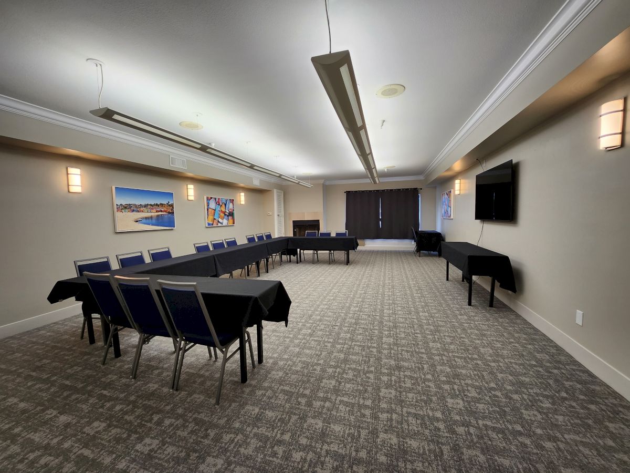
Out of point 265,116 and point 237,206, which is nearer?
point 265,116

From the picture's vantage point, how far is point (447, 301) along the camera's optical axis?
12.3 feet

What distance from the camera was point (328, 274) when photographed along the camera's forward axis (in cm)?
570

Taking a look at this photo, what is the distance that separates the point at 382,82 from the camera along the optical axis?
273 cm

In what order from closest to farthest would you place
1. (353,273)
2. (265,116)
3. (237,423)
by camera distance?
(237,423) → (265,116) → (353,273)

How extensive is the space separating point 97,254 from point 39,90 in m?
2.36

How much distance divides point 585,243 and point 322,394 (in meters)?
2.62

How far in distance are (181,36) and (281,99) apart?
1253 millimetres

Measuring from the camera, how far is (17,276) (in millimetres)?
3092

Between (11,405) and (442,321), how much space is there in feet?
13.2

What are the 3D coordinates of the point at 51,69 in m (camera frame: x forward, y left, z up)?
(2.32, 2.49, 1.58)

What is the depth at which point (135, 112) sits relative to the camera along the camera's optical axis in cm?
330

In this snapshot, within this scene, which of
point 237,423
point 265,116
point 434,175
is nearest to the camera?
point 237,423

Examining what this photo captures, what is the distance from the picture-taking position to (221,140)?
4602 millimetres

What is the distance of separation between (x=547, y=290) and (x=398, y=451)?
256 centimetres

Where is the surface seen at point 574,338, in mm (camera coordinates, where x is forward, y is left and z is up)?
(2309, -2446, -959)

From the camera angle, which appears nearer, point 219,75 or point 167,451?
point 167,451

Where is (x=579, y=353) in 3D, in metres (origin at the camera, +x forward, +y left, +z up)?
(2.21, -2.39, -1.06)

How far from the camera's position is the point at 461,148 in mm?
4508

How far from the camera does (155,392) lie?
1902mm

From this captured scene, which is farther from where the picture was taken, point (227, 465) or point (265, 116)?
point (265, 116)

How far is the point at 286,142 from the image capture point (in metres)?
4.79

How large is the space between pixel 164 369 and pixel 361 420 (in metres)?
1.77
